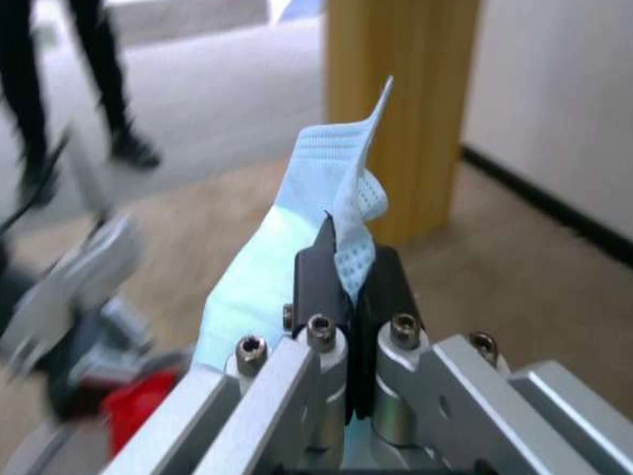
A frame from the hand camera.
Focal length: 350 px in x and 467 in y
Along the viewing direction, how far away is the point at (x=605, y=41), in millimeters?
790 mm.
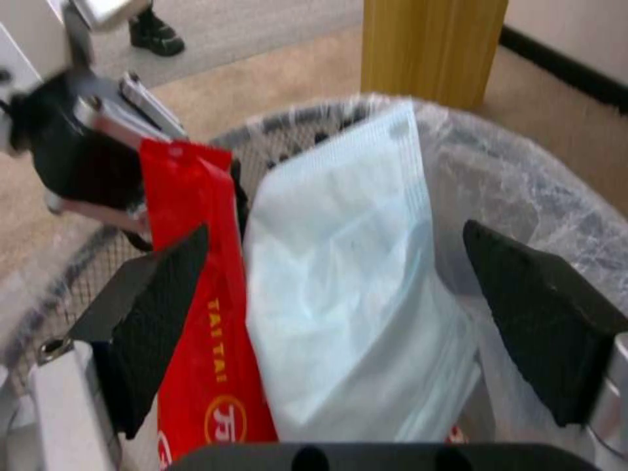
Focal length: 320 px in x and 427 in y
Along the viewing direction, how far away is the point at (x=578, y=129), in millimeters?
792 mm.
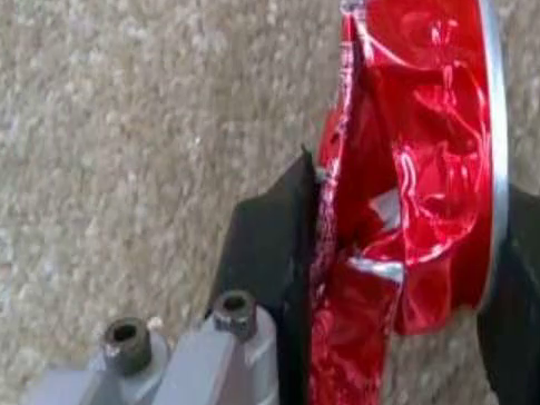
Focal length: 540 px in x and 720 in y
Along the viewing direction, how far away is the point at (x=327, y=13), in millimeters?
153 mm.
